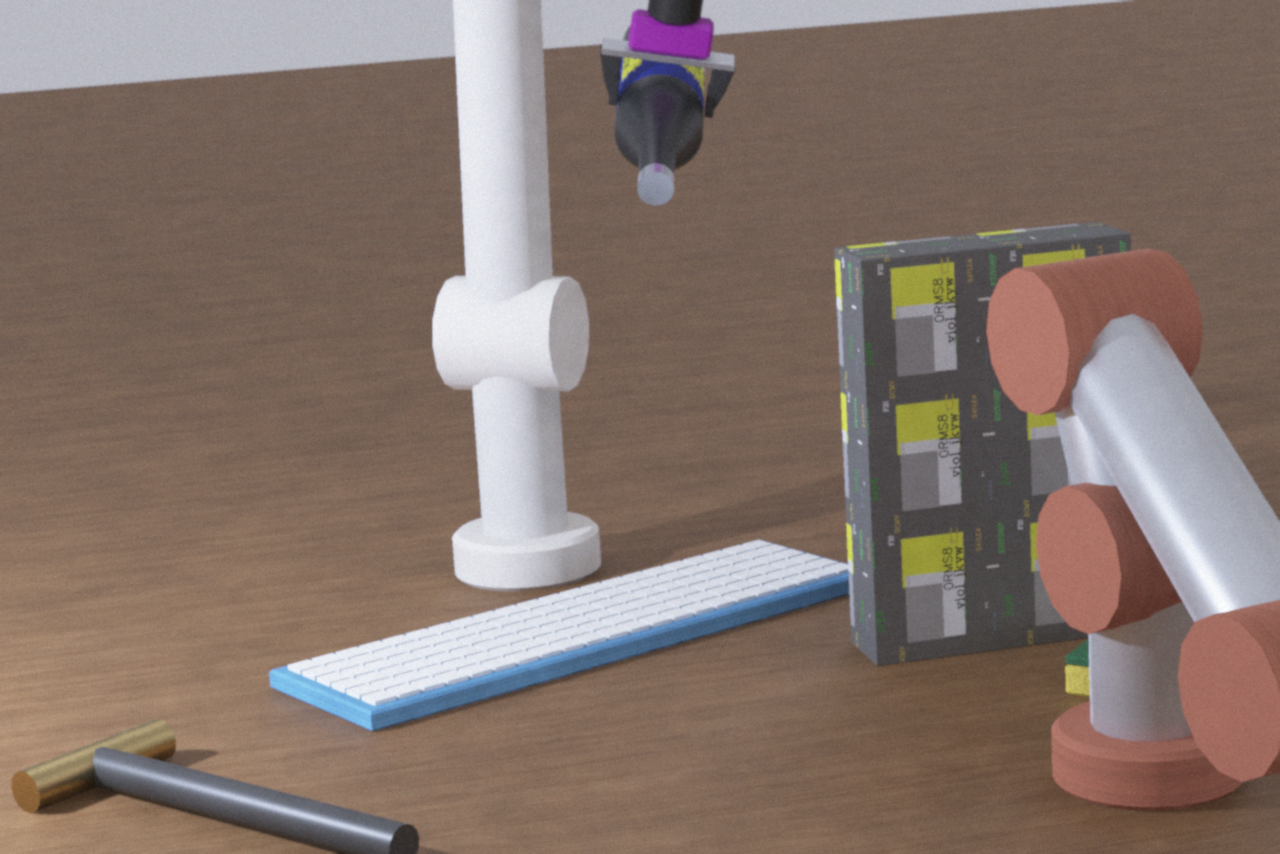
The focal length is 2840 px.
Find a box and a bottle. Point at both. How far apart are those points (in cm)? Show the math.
Box: at (945, 447), depth ≈ 188.6 cm
Bottle: at (658, 121), depth ≈ 238.4 cm
Difference across the image ≈ 32.9 cm
Depth difference = 238.4 - 188.6 = 49.8 cm
Distance = sqrt(difference across the image^2 + depth difference^2) = sqrt(32.9^2 + 49.8^2) = 59.7 cm
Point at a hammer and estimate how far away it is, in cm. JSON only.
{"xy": [203, 793], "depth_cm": 168.6}
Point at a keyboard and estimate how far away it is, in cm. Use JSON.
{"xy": [561, 634], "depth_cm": 196.6}
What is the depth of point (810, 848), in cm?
159.6
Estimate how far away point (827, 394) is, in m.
2.728
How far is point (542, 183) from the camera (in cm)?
210.6
